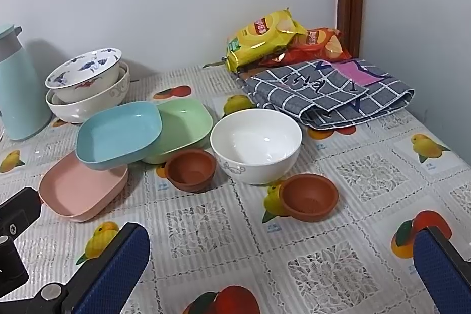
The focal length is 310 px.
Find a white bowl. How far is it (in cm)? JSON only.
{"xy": [254, 143], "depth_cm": 46.2}
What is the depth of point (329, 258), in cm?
32.7
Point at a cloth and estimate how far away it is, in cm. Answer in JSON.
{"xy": [324, 96], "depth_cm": 54.9}
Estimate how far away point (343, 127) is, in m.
0.516
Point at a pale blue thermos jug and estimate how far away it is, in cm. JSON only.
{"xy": [19, 98], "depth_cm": 47.2}
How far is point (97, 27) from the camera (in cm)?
60.0
